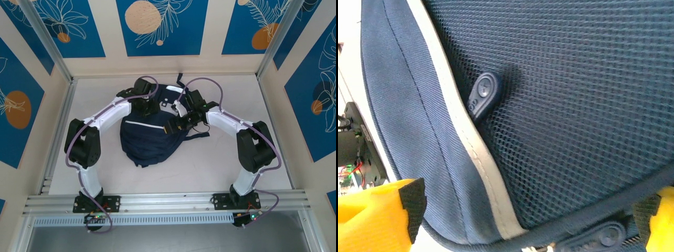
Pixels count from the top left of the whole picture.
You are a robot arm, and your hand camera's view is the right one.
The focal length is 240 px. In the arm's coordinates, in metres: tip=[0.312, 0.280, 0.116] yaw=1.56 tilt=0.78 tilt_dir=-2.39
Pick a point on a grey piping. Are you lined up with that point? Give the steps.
Grey piping: at (472, 143)
Spot straight below the gripper: (528, 191)
Error right in the image ~ -0.022 m
Error up in the image ~ 0.018 m
Image right, in the arm's axes = (cos(yaw), sin(yaw)) = (cos(1.56), sin(1.56)) = (0.011, 1.000)
Image up, in the arm's axes = (-sin(yaw), cos(yaw)) = (-1.000, 0.011)
Move = error right * image right + error up * image up = -0.022 * (0.011, 1.000) + 0.018 * (-1.000, 0.011) = (-0.018, -0.022) m
Goal = tip + move = (0.312, 0.280) + (-0.018, -0.022) = (0.294, 0.258) m
Distance to move = sqrt((-0.018)**2 + (-0.022)**2) = 0.028 m
Lined up (within 0.02 m)? 0.028 >= 0.02, so no
